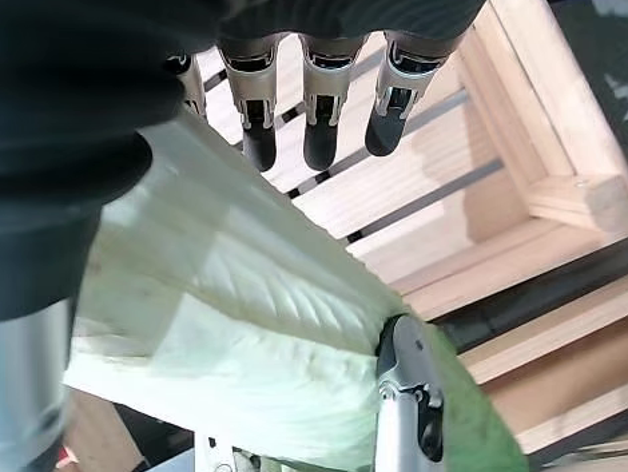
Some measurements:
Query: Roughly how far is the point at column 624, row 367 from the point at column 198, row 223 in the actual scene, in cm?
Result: Approximately 35.7cm.
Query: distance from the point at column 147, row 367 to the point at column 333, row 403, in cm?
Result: Approximately 4.7cm.
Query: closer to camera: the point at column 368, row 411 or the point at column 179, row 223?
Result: It looks like the point at column 179, row 223 is nearer.
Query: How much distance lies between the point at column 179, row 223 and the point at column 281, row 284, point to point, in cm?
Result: Around 2.5cm, point to point.
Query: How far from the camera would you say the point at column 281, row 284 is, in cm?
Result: 9.5cm.
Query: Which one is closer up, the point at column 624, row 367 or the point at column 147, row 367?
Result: The closer one is the point at column 147, row 367.
